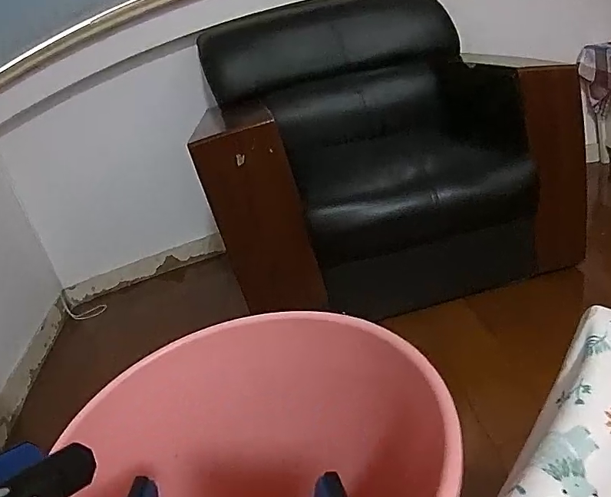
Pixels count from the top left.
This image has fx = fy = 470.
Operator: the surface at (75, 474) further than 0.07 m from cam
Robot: yes
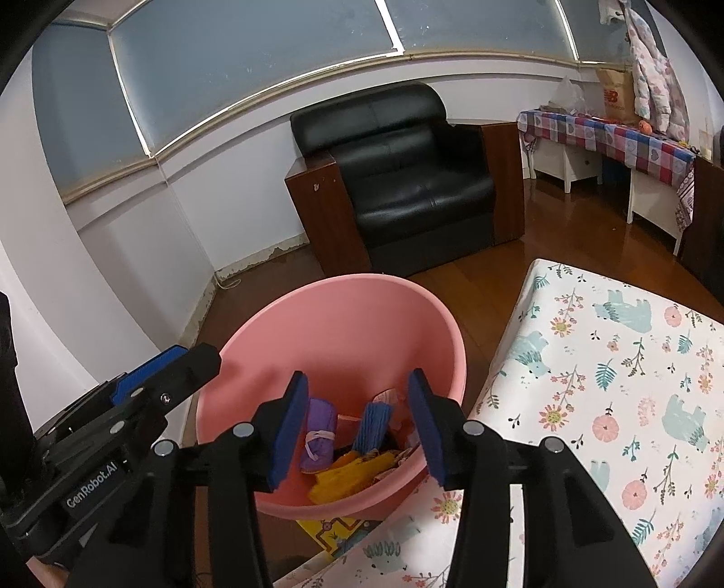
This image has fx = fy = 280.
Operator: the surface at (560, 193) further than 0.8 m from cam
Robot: yes
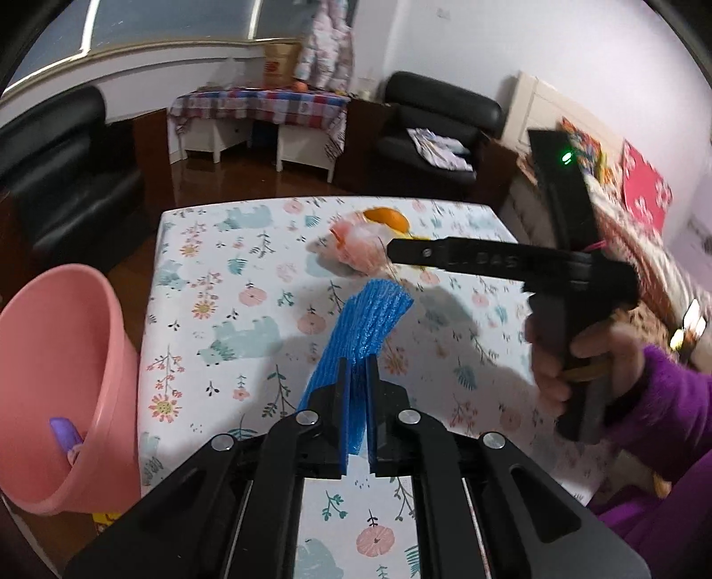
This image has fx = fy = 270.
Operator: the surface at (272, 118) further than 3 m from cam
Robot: no
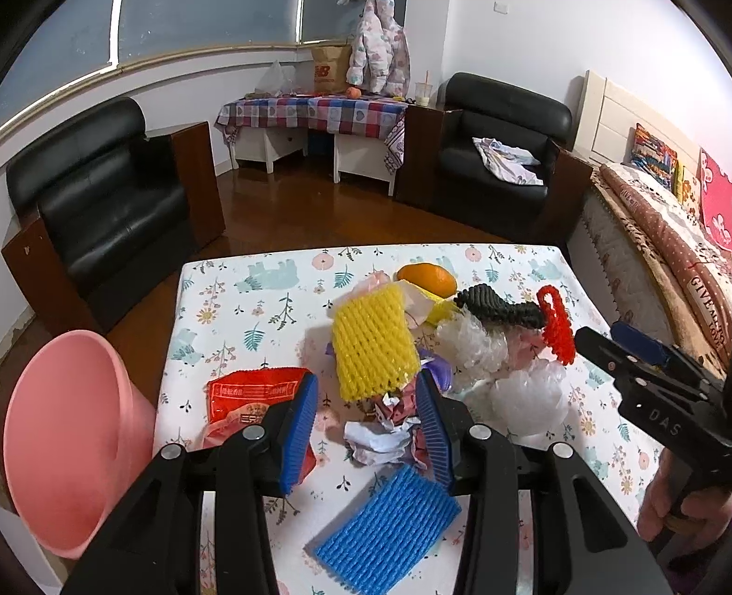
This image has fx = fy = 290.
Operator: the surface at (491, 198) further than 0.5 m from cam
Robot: yes
